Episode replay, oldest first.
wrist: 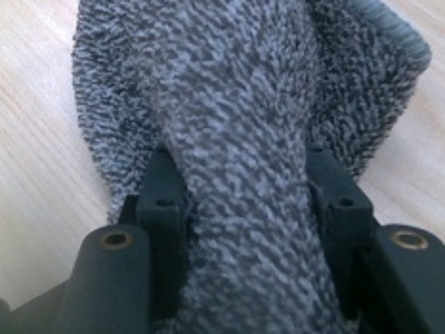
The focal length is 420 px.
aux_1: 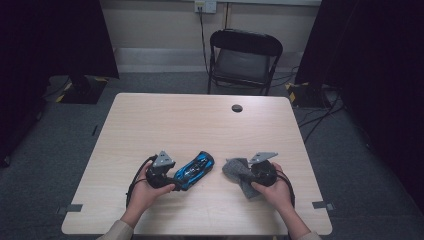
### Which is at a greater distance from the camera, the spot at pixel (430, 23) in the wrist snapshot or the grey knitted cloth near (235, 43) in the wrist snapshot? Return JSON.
{"estimate": "spot at pixel (430, 23) in the wrist snapshot"}

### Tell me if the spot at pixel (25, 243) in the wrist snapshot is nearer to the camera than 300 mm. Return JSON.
{"estimate": true}

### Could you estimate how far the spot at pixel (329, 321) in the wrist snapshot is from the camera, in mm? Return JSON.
{"estimate_mm": 69}

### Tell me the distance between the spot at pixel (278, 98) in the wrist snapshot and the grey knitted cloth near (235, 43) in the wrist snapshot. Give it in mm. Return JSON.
{"estimate_mm": 13}

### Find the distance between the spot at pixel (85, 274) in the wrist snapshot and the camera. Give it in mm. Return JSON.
{"estimate_mm": 60}

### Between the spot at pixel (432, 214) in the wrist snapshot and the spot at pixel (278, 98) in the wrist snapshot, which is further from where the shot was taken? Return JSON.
{"estimate": "spot at pixel (432, 214) in the wrist snapshot"}

